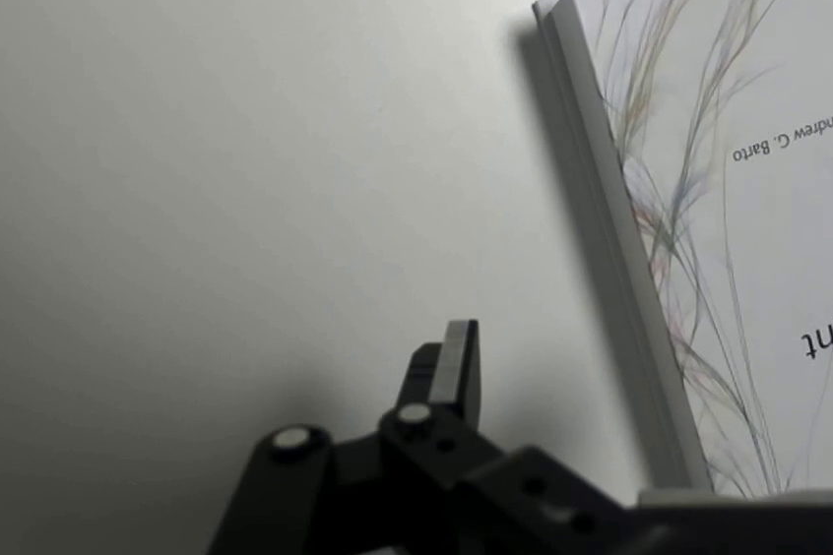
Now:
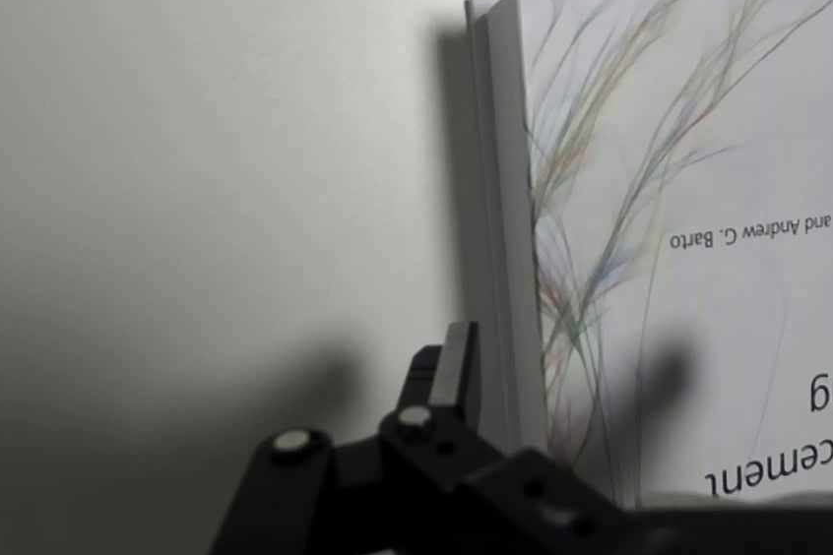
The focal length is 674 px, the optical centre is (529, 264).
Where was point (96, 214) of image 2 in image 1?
[314, 229]
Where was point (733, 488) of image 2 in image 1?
[828, 343]
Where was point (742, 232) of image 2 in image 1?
[793, 135]
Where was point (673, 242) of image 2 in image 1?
[736, 156]
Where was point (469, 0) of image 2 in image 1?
[535, 3]
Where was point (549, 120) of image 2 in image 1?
[617, 86]
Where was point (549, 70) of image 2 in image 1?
[609, 47]
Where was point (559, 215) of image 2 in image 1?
[640, 156]
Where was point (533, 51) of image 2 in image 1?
[593, 36]
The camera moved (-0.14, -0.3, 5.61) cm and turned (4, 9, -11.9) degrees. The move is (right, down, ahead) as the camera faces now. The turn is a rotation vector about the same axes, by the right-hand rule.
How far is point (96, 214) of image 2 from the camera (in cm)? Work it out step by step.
In image 1: (314, 229)
Lens distortion: small
Without the rotation = (314, 229) rotated by (-4, -9, 11.9) degrees = (200, 217)
Parallax in x = 200 - 96 = 104 px
Pixels from centre = 200 - 529 = -329 px
Depth = (focal length * move right - pixels from centre * move ahead) / parallax = (674 * (-0.14) - (-329) * 5.61) / 104 = (-94.36 - (-1845.69)) / 104 = 1751.33 / 104 = 16.8 cm
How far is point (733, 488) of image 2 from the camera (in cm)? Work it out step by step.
In image 1: (828, 343)
Lens distortion: small
Without the rotation = (828, 343) rotated by (-4, -9, 11.9) degrees = (686, 433)
Parallax in y = 433 - 488 = -55 px
Pixels from centre = 433 - 264 = 169 px
Depth = (focal length * move down - pixels from centre * move ahead) / parallax = (674 * (-0.3) - 169 * 5.61) / (-55) = (-202.2 - 948.09) / (-55) = -1150.29 / (-55) = 20.9 cm
